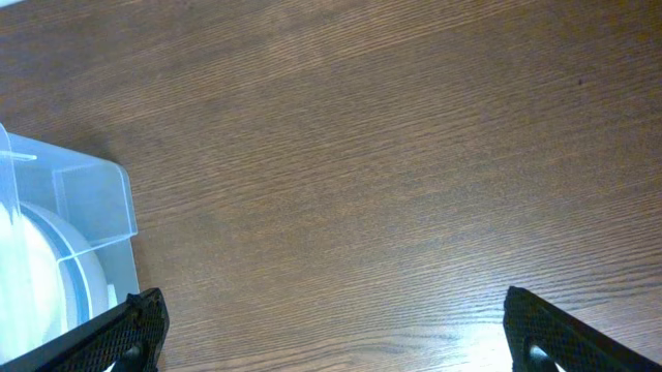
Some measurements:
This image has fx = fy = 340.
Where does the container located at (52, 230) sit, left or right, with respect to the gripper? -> left
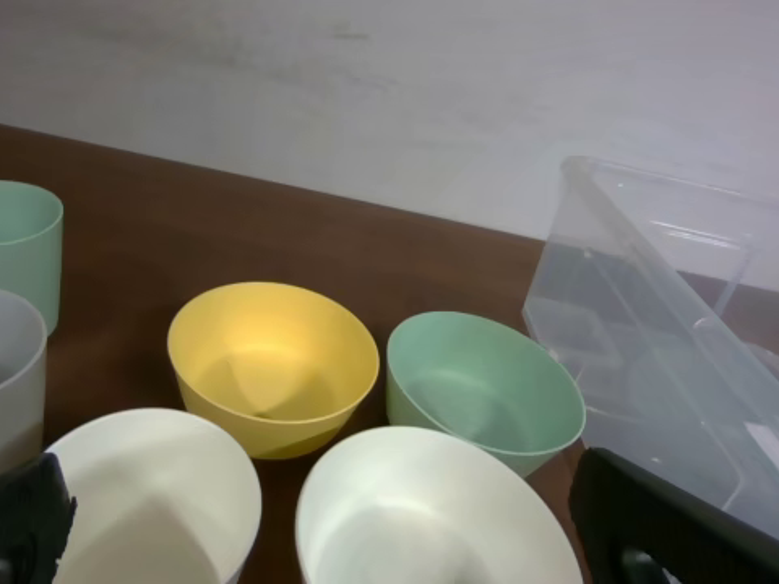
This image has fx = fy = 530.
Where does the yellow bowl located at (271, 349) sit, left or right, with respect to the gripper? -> left
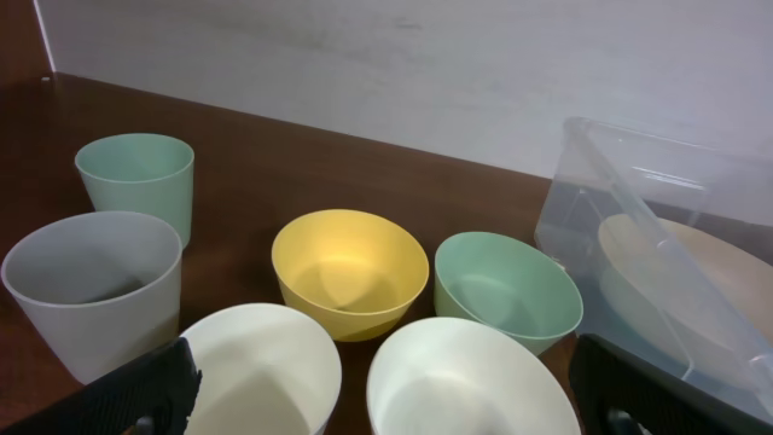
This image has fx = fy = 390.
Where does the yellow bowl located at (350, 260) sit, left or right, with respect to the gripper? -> left
